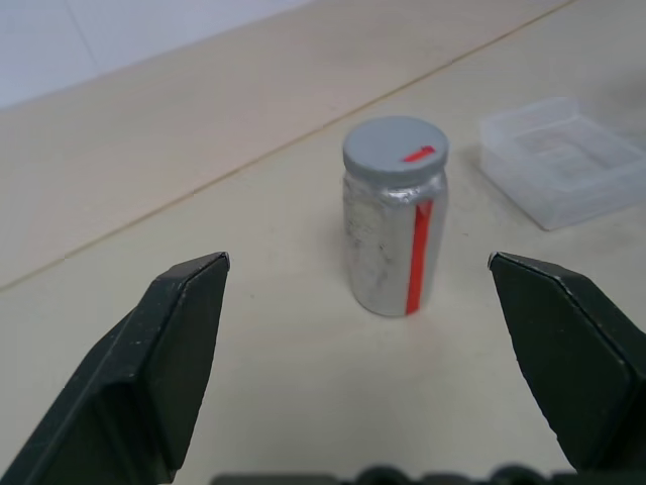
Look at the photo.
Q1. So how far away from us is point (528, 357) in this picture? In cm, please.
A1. about 9 cm

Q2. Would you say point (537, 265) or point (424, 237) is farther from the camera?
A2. point (424, 237)

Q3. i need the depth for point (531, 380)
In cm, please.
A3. about 9 cm

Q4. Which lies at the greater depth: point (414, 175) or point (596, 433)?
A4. point (414, 175)

